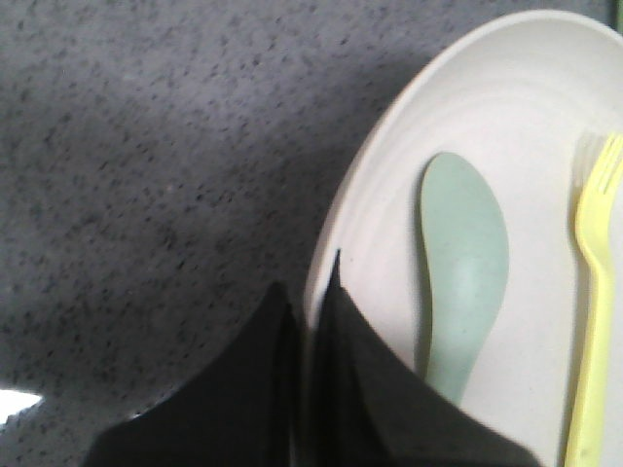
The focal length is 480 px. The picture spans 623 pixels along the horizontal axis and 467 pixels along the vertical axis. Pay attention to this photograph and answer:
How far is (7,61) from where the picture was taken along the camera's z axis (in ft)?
0.56

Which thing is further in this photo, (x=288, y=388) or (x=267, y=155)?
(x=267, y=155)

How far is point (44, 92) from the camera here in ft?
0.58

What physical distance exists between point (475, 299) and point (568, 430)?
0.272ft

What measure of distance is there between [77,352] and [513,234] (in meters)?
0.17

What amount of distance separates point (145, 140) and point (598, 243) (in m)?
0.20

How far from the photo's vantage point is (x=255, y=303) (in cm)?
19.6

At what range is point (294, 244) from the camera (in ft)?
0.68

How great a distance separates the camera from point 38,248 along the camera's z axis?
169 millimetres

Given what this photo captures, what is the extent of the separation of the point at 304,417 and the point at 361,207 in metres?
0.07

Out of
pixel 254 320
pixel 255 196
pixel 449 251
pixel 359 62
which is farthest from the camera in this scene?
pixel 359 62

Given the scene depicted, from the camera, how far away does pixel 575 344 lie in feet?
0.69

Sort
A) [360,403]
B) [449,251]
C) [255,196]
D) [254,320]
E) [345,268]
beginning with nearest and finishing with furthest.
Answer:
[360,403] → [254,320] → [345,268] → [449,251] → [255,196]

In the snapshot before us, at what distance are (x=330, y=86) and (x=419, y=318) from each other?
114 mm

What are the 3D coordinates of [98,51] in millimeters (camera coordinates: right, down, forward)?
(-82, -62, 185)

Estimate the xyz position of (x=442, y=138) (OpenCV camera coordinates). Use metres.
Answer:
(0.047, -0.027, 0.174)

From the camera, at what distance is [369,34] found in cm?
23.5

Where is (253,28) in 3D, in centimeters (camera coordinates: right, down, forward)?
(-2.6, -8.1, 21.1)

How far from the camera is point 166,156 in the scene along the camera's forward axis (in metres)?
0.19

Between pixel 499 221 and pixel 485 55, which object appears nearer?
pixel 485 55

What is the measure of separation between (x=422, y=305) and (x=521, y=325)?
0.173 feet

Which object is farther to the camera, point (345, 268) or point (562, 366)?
point (562, 366)

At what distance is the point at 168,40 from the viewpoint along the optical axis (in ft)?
0.64
